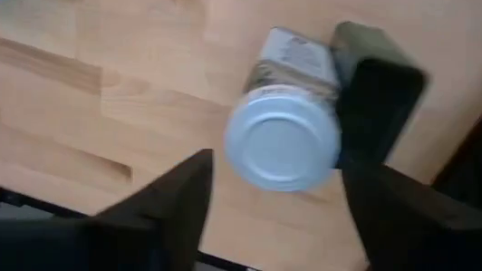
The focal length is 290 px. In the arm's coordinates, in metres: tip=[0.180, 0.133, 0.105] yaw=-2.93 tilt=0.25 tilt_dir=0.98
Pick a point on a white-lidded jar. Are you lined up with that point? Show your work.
White-lidded jar: at (282, 144)
Spot straight below the gripper: (280, 146)
Gap right in the image ≈ 0.001 m
Gap up in the image ≈ 0.001 m
Image right, in the arm's axes = (cos(yaw), sin(yaw)) = (cos(-2.93), sin(-2.93)) = (-0.978, -0.210)
Image up, in the arm's axes = (-sin(yaw), cos(yaw)) = (0.210, -0.978)
Move = gap right × image right + gap up × image up = 0.001 × (-0.978, -0.210) + 0.001 × (0.210, -0.978) = (-0.001, -0.001) m
Goal = tip + move = (0.180, 0.133) + (-0.001, -0.001) = (0.179, 0.132) m
Distance to move = √((-0.001)² + (-0.001)²) = 0.001 m
Lined up (within 0.02 m)? 0.001 < 0.02, so yes
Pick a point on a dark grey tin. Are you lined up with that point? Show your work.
Dark grey tin: at (371, 81)
Spot straight below the gripper: (280, 146)
Gap right in the image ≈ 0.035 m
Gap up in the image ≈ 0.019 m
Image right, in the arm's axes = (cos(yaw), sin(yaw)) = (cos(-2.93), sin(-2.93)) = (-0.978, -0.210)
Image up, in the arm's axes = (-sin(yaw), cos(yaw)) = (0.210, -0.978)
Move = gap right × image right + gap up × image up = 0.035 × (-0.978, -0.210) + 0.019 × (0.210, -0.978) = (-0.030, -0.026) m
Goal = tip + move = (0.180, 0.133) + (-0.030, -0.026) = (0.150, 0.107) m
Distance to move = √((-0.030)² + (-0.026)²) = 0.040 m
Lined up (within 0.02 m)? 0.040 ≥ 0.02, so no
